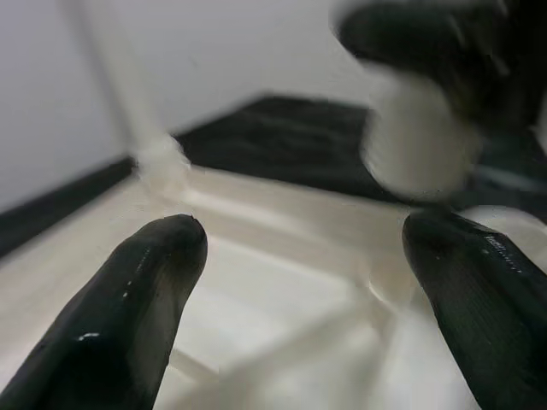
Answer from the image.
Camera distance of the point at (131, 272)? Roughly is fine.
About 7 centimetres from the camera.
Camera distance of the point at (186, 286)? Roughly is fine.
About 9 centimetres from the camera.
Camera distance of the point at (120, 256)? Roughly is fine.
About 7 centimetres from the camera.
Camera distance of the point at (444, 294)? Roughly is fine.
About 8 centimetres from the camera.
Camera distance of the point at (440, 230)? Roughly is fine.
About 8 centimetres from the camera.
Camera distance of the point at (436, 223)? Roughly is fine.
About 9 centimetres from the camera.
